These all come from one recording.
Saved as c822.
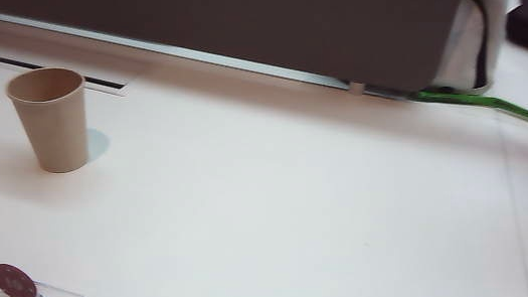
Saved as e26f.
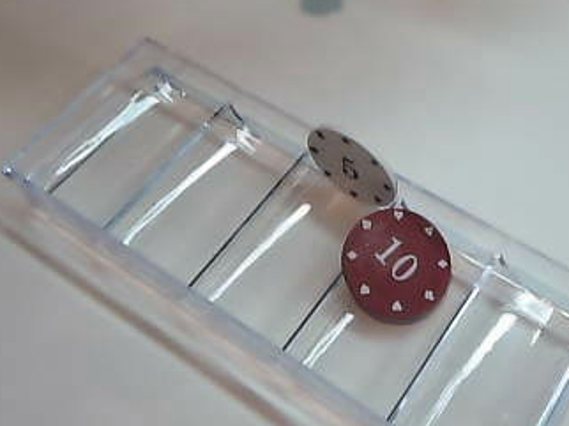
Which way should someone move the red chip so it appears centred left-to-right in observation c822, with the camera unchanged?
Right

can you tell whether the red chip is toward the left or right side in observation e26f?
Right

